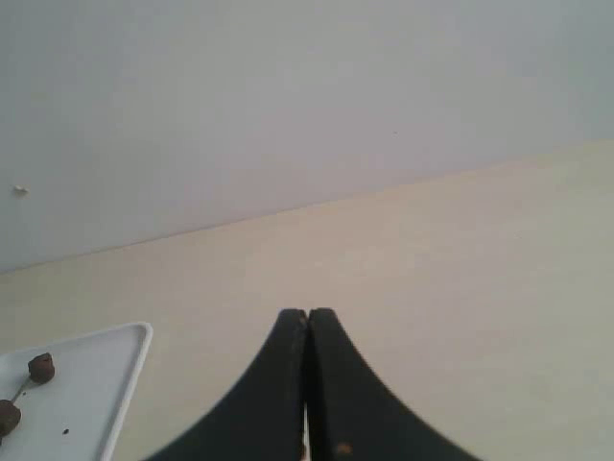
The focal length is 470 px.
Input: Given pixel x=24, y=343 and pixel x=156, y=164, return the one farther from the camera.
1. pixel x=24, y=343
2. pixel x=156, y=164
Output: 2
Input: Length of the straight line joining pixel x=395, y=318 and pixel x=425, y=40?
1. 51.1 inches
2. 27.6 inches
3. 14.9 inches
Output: 3
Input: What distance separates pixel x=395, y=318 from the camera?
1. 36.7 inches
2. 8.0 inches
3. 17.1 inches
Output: 3
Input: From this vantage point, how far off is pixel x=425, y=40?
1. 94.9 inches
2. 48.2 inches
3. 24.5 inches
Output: 3
